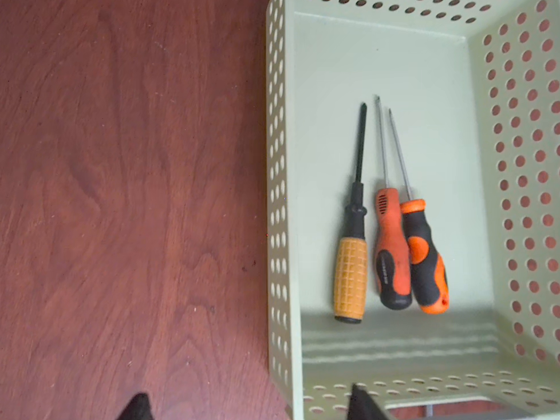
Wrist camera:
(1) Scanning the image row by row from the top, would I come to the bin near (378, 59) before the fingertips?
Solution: Yes.
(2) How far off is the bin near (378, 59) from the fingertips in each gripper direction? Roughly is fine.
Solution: 108mm right, 31mm up, 270mm forward.
